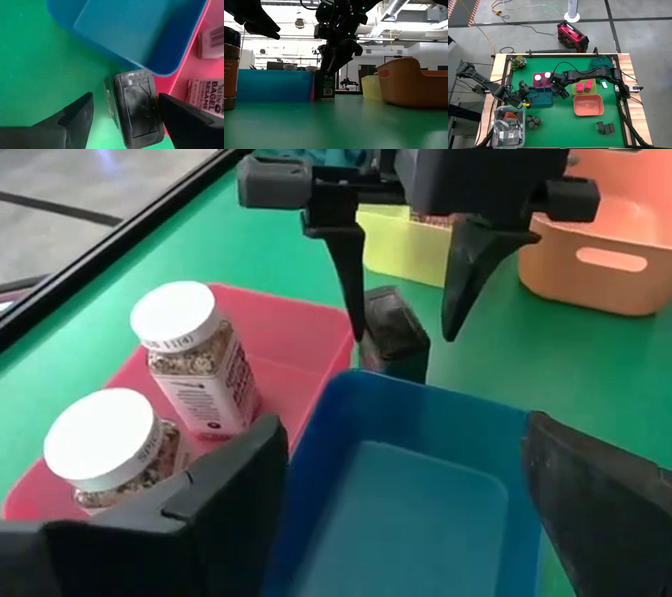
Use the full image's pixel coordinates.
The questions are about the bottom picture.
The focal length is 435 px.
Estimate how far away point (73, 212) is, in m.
2.092
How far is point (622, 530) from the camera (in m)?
0.070
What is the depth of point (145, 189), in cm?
219.5
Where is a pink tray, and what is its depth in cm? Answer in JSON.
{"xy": [292, 350], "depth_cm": 32.6}
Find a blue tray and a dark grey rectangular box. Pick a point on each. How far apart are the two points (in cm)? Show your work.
Blue tray: at (398, 504), depth ≈ 26.9 cm
Dark grey rectangular box: at (394, 335), depth ≈ 24.9 cm
Difference in the image plane ≈ 10.3 cm
Depth difference = 26.9 − 24.9 = 2.0 cm
Distance = √(difference in the image plane² + depth difference²) = √(10.3² + 2.0²) = 10.5 cm
